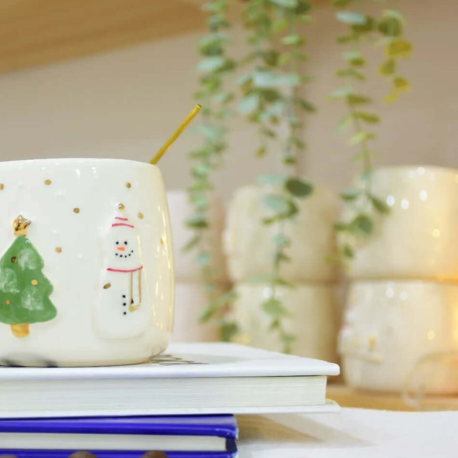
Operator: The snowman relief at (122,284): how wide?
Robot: Around 19 millimeters
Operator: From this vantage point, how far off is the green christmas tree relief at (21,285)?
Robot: Around 506 millimeters
